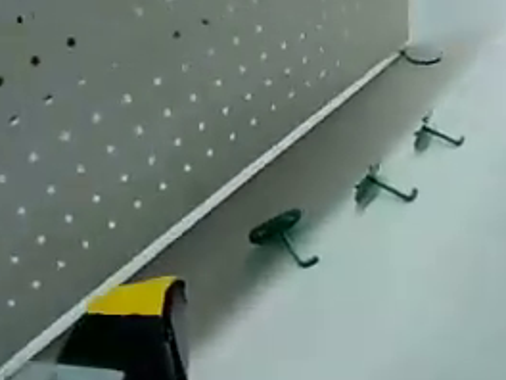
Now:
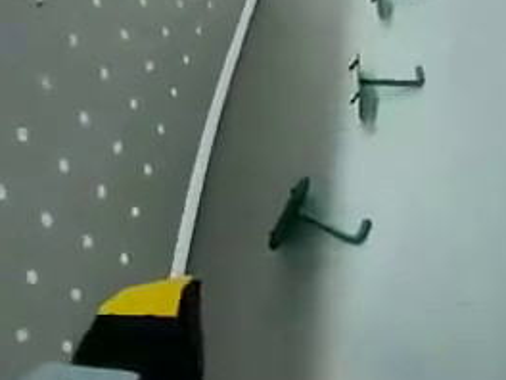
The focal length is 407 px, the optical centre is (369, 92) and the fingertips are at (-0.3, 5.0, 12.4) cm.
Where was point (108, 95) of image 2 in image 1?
[187, 111]
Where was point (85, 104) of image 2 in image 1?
[169, 106]
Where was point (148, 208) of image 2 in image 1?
[173, 189]
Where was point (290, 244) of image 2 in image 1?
[263, 245]
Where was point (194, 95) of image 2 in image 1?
[246, 147]
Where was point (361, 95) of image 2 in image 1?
[365, 186]
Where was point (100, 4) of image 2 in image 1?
[212, 55]
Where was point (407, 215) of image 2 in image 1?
[345, 268]
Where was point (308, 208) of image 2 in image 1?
[289, 233]
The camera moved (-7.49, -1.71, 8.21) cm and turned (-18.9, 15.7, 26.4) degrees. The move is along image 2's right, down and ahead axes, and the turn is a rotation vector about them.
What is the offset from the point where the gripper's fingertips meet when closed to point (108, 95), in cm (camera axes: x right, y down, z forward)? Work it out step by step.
Match in image 1: (187, 111)
Lens distortion: too large to triangulate
Depth ≈ 16.9 cm
Right of the camera ≈ -12.8 cm
Down from the camera ≈ 0.1 cm
Offset = (right, down, depth) - fingertips = (-12.8, 0.1, 16.9) - (-0.3, 5.0, 12.4) = (-12.5, -4.9, 4.5) cm
Would closing now pinch that exact spot? no
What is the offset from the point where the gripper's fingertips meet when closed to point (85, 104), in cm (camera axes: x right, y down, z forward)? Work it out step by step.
Match in image 1: (169, 106)
Lens distortion: too large to triangulate
Depth ≈ 15.3 cm
Right of the camera ≈ -13.0 cm
Down from the camera ≈ 0.5 cm
Offset = (right, down, depth) - fingertips = (-13.0, 0.5, 15.3) - (-0.3, 5.0, 12.4) = (-12.7, -4.5, 2.9) cm
Would closing now pinch that exact spot? no
